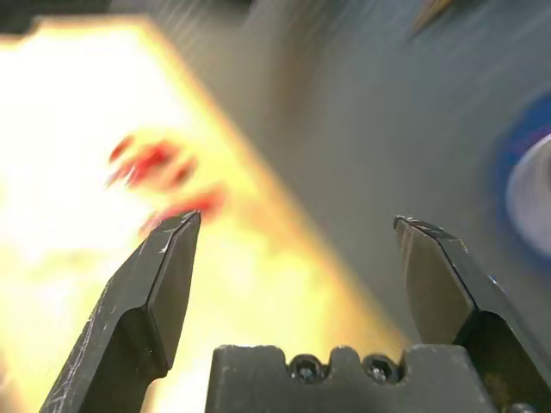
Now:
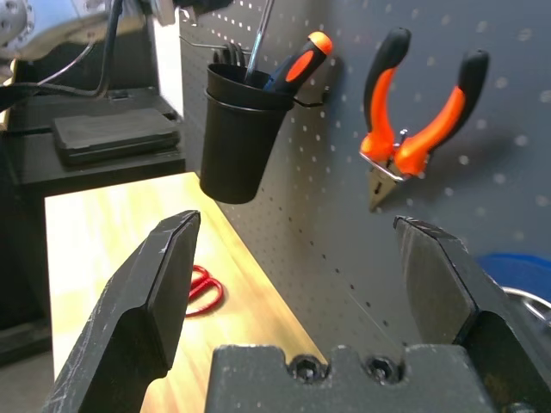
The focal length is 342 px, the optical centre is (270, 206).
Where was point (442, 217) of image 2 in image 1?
[527, 28]
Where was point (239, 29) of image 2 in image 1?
out of view
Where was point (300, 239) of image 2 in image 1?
[288, 103]
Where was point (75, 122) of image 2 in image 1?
out of view
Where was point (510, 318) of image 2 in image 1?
on the gripper
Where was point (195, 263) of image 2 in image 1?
[148, 142]
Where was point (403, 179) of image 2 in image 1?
out of view
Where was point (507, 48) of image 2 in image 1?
out of view
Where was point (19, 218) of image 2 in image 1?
out of view
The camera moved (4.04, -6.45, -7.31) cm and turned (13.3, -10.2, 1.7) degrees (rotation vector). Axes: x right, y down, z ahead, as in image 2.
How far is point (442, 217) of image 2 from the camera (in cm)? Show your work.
Same point in image 1: (527, 28)
Lens distortion: small
Without the rotation = (527, 28) rotated by (-13.3, 10.2, -1.7) degrees = (599, 92)
Parallax in x = 599 - 442 = 157 px
Pixels from centre = 599 - 270 = 329 px
Depth = (focal length * move right - pixels from centre * move ahead) / parallax = (342 * 4.04 - 329 * (-7.31)) / 157 = (1381.68 - (-2404.99)) / 157 = 3786.67 / 157 = 24.1 cm
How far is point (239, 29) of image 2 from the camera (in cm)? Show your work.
Same point in image 1: out of view, so can't triangulate
Estimated depth ≈ 43.9 cm
